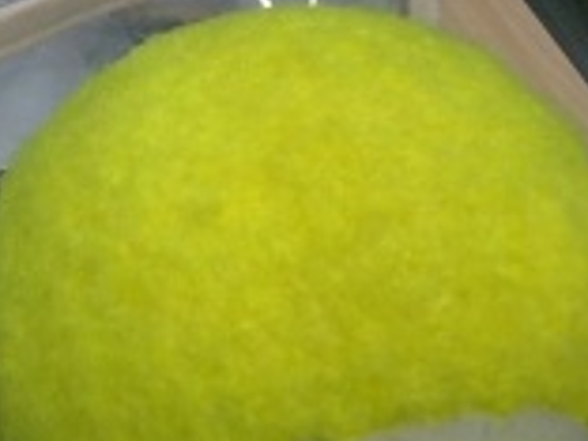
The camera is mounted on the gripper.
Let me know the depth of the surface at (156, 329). 2.4 inches
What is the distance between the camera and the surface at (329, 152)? 2.6 inches
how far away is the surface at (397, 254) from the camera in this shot 2.5 inches
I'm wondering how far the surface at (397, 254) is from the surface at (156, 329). 0.7 inches
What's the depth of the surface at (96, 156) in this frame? 2.6 inches
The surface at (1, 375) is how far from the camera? 2.7 inches
